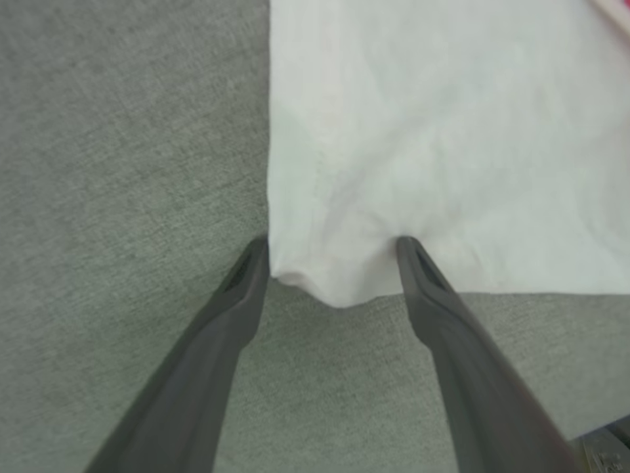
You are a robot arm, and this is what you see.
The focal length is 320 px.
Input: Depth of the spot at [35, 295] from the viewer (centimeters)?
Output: approx. 9.8cm
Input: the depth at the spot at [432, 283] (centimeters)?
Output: approx. 8.5cm
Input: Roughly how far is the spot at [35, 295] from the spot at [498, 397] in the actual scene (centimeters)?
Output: approx. 12.6cm
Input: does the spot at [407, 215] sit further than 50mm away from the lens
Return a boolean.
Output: true
